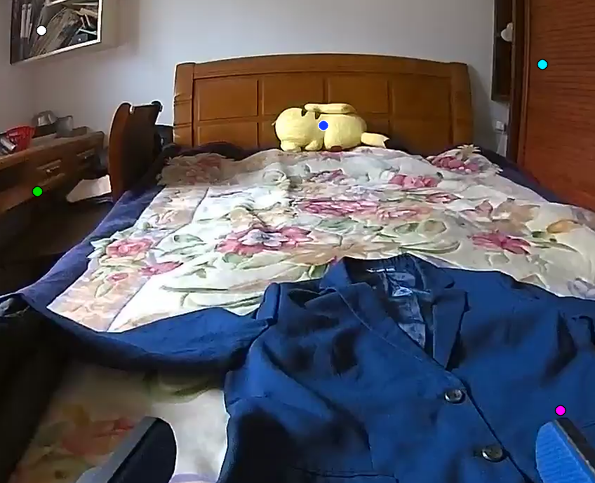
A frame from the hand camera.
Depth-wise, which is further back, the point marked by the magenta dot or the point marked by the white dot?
point marked by the white dot
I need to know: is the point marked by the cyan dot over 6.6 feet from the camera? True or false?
False
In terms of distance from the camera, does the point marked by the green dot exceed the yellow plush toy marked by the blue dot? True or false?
False
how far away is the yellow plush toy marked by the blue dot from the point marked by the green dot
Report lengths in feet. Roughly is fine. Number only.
4
